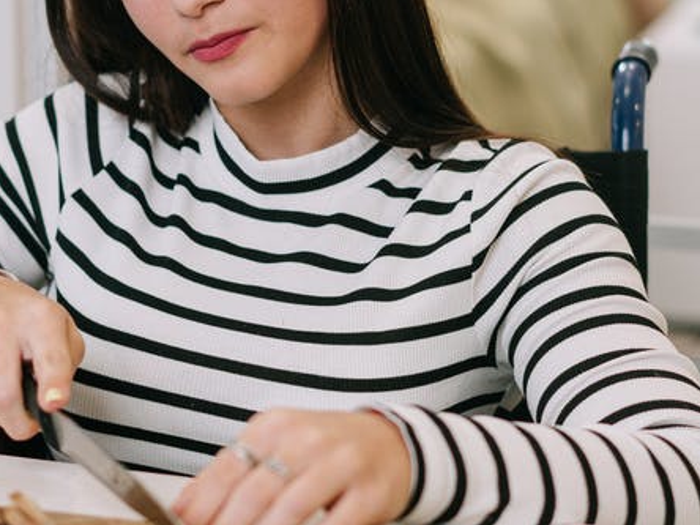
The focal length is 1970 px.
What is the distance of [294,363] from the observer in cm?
144

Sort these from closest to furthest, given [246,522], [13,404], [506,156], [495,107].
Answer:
[246,522] < [13,404] < [506,156] < [495,107]

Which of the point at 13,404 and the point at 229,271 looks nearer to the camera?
the point at 13,404

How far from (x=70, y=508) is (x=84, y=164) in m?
0.52

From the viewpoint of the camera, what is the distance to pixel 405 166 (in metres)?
1.50

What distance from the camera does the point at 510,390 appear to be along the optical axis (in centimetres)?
151

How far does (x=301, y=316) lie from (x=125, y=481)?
1.26 ft

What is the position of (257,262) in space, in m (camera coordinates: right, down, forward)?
(-0.07, 0.00, 1.49)

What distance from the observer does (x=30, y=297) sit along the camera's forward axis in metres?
1.29

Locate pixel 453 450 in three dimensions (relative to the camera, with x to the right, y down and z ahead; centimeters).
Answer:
(6, 11, 112)

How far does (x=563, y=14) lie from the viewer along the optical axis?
2466mm

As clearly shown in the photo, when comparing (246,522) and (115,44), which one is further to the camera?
(115,44)

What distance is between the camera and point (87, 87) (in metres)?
1.60

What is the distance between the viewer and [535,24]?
245cm

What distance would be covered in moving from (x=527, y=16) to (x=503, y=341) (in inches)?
45.7

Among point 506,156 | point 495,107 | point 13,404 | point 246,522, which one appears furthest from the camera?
point 495,107

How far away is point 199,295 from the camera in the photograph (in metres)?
1.49

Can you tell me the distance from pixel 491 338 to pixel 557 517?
310 mm

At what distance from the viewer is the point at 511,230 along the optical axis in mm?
1420

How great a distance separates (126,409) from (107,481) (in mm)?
396

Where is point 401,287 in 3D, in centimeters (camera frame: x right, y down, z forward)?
(4, 2, 144)

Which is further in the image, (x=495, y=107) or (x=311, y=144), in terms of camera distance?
(x=495, y=107)

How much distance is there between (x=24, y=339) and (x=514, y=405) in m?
0.43
